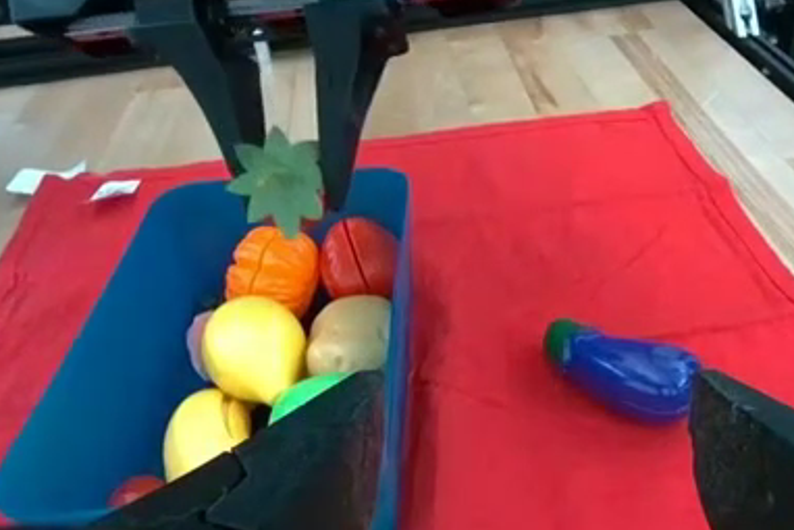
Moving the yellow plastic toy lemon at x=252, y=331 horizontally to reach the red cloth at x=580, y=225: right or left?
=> Right.
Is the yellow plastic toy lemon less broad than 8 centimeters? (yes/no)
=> Yes.
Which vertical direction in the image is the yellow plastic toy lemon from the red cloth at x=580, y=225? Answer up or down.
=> Down.
